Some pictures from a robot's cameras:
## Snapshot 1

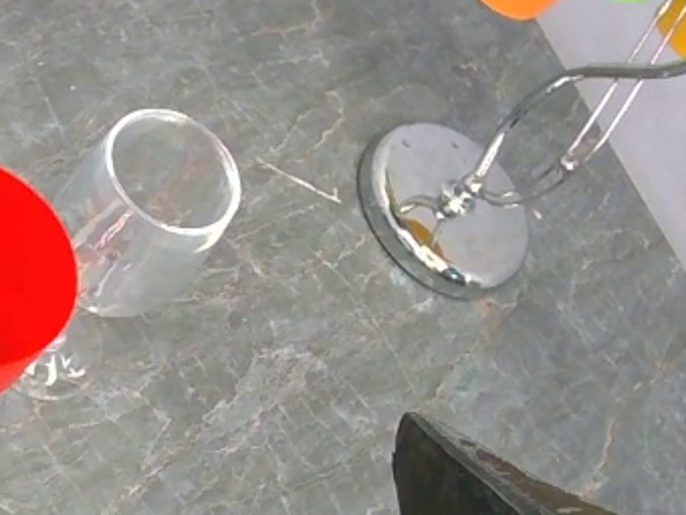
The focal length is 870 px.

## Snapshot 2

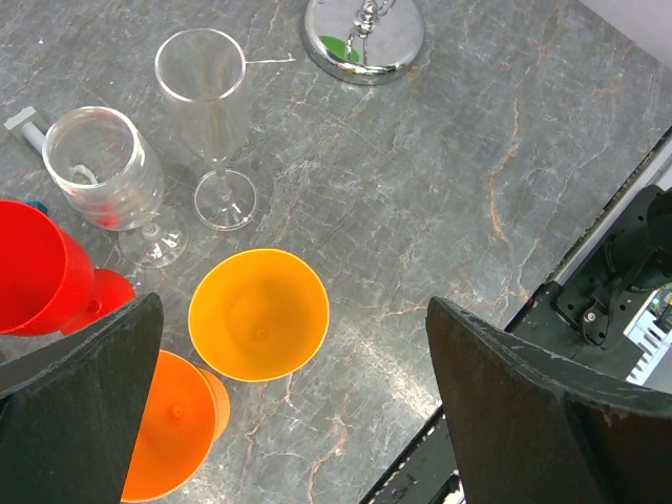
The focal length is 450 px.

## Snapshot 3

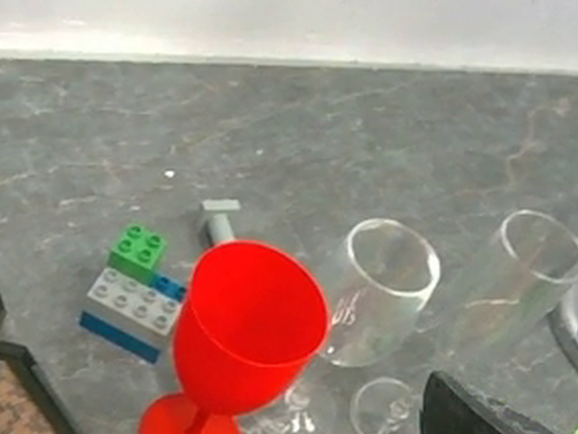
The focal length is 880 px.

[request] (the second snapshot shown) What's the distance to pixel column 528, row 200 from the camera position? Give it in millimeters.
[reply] 517 millimetres
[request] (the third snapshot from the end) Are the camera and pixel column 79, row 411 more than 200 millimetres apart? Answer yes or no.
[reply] Yes
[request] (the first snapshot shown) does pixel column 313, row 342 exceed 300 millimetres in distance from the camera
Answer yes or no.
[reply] Yes
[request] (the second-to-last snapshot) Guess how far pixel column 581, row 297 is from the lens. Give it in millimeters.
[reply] 482 millimetres
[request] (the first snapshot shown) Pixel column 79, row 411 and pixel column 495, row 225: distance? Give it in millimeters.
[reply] 369 millimetres
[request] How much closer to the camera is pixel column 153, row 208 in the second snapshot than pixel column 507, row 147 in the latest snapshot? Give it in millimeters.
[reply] 631 millimetres
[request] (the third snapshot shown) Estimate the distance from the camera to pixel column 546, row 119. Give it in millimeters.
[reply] 1019 millimetres
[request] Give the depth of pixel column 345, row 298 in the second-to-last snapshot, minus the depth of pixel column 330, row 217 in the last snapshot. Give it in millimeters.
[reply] -349 millimetres
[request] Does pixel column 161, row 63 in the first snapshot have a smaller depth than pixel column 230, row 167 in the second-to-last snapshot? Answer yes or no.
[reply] No
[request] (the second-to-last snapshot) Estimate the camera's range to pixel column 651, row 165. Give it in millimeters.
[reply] 556 millimetres
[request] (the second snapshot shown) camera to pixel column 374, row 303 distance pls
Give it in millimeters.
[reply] 456 millimetres
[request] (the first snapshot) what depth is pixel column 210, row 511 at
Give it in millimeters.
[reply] 475 millimetres
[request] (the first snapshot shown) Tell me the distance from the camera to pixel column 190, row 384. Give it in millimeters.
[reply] 507 millimetres
